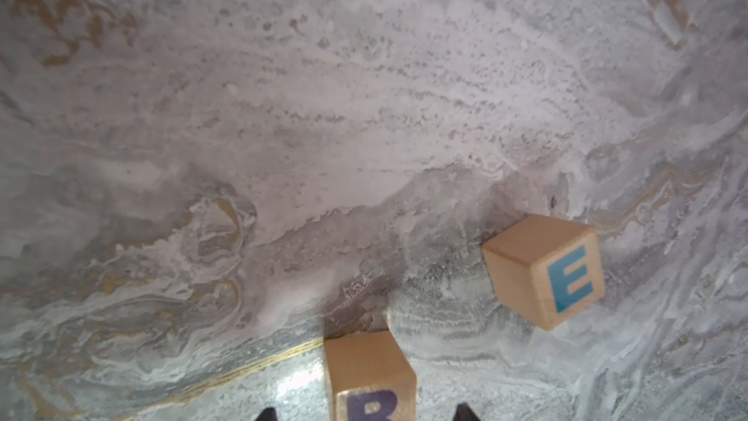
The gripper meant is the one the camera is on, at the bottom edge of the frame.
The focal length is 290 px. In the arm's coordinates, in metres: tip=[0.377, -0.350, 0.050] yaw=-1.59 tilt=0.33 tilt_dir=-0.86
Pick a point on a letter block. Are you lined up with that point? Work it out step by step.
Letter block: pixel (372, 378)
Spot straight below the gripper: (363, 406)
Gap right in the image ≈ 0.004 m
Gap up in the image ≈ 0.008 m
Image right, in the arm's axes = (cos(yaw), sin(yaw)) = (cos(-1.59), sin(-1.59)) = (-0.019, -1.000)
Image up, in the arm's axes = (-sin(yaw), cos(yaw)) = (1.000, -0.019)
Move = gap right × image right + gap up × image up = 0.004 × (-0.019, -1.000) + 0.008 × (1.000, -0.019) = (0.008, -0.004) m
New position = tip + move = (0.377, -0.350) + (0.008, -0.004) = (0.385, -0.354) m
Distance to move = √(0.008² + (-0.004)²) = 0.009 m
Lined up (within 0.02 m)? 0.009 < 0.02, so yes
